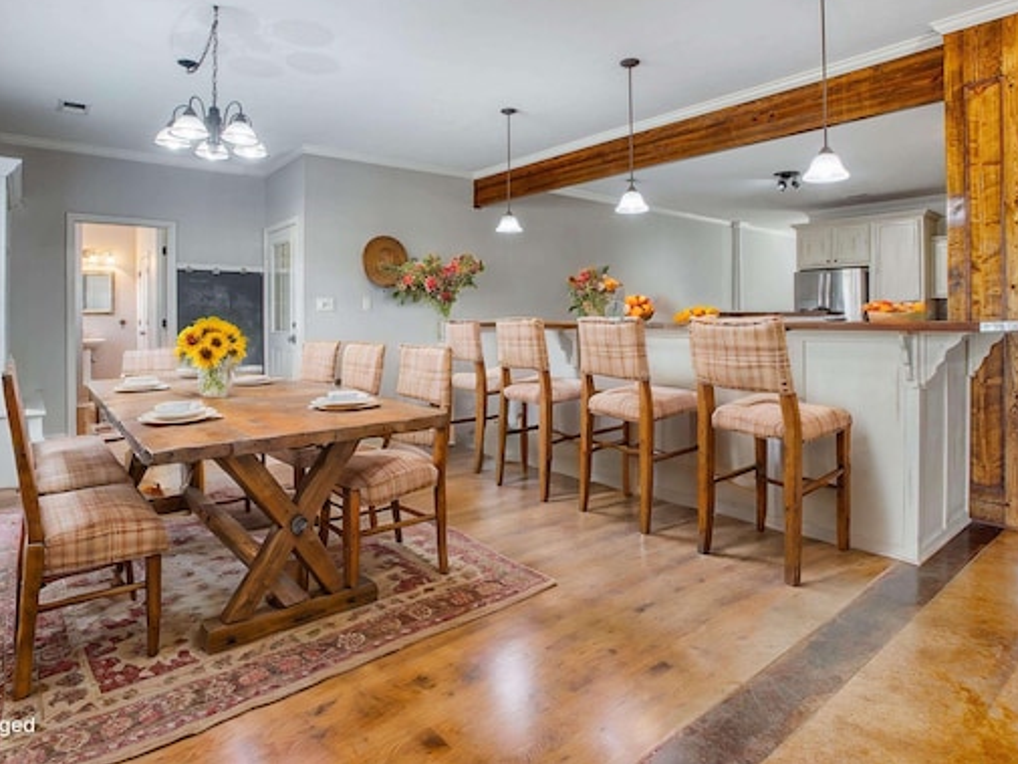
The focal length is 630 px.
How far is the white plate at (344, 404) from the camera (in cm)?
237.9
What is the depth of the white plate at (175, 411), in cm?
224.2
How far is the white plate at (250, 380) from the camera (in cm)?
329.9
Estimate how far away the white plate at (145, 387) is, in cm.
297.1
